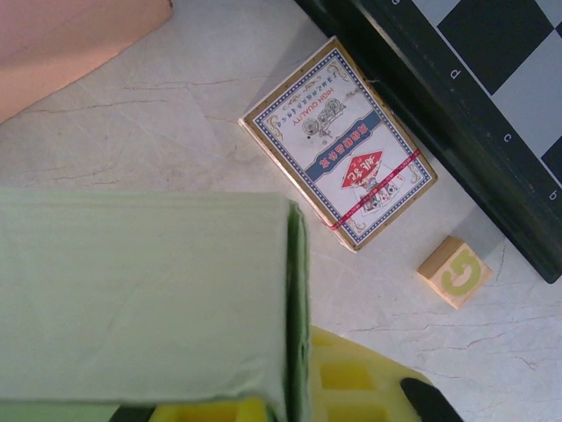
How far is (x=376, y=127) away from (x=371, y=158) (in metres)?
0.01

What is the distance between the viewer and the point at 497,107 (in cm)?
15.2

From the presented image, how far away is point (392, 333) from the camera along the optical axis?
0.21m

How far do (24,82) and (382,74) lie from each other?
155mm

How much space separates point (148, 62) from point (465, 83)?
14.5 cm

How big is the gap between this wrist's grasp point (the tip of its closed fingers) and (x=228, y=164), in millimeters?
108

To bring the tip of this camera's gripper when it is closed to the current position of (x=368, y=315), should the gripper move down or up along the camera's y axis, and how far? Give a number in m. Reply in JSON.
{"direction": "down", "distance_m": 0.027}

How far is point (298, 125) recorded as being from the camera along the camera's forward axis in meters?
0.16

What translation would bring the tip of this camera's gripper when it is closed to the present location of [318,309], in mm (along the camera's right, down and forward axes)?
(23, 21, 108)

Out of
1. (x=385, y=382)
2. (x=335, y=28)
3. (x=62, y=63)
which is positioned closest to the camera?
(x=385, y=382)

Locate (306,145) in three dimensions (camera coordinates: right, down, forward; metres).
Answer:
(0.014, -0.032, 0.164)

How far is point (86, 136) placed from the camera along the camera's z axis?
16.6cm

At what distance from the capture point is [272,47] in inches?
6.77

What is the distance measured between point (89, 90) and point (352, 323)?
188mm

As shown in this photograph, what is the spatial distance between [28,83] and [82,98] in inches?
0.95

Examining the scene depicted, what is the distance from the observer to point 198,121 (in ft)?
0.57

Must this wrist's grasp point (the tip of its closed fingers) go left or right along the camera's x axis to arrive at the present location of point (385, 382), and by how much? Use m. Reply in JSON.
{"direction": "right", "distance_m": 0.018}

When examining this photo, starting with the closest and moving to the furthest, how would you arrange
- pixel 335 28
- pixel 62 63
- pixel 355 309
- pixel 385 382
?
pixel 385 382
pixel 62 63
pixel 335 28
pixel 355 309

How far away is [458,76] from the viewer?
0.482 ft

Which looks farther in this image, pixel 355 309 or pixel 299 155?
pixel 355 309

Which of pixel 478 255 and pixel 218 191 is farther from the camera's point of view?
pixel 478 255

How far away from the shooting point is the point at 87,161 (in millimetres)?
168

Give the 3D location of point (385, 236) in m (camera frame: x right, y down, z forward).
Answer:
(0.063, 0.014, 0.200)

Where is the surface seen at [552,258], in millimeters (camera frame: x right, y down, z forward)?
(160, 27, 198)

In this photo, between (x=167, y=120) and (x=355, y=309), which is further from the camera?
(x=355, y=309)

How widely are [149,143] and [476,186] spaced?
17.9cm

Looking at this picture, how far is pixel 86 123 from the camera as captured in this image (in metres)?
0.17
